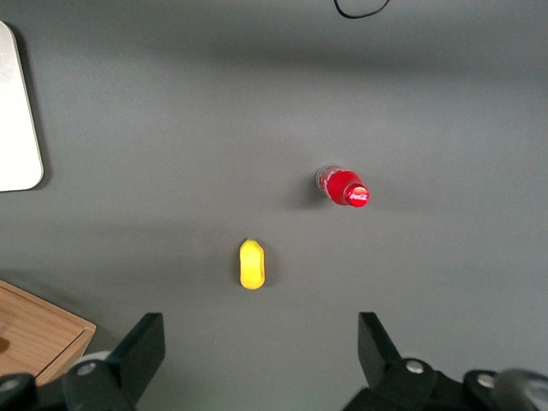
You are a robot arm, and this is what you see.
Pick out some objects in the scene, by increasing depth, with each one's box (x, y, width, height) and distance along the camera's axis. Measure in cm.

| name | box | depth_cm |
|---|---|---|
| red coca-cola bottle | [316, 165, 54, 42] | 47.0 |
| yellow plastic object | [240, 239, 25, 50] | 58.3 |

